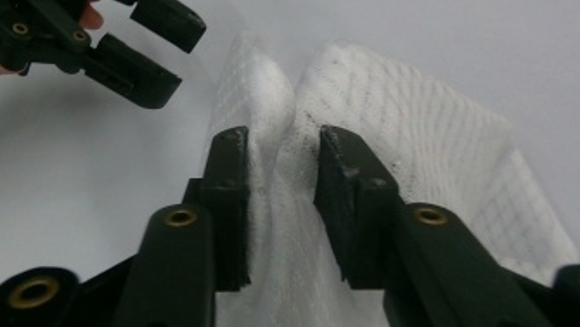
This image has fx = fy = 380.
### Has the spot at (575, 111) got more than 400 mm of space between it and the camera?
Nope.

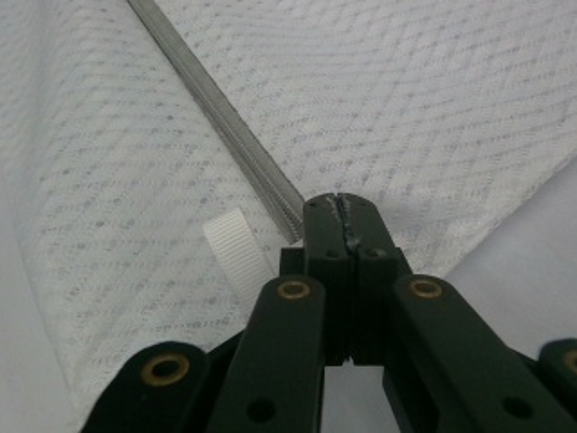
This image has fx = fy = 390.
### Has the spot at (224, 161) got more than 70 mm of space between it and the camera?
Yep.

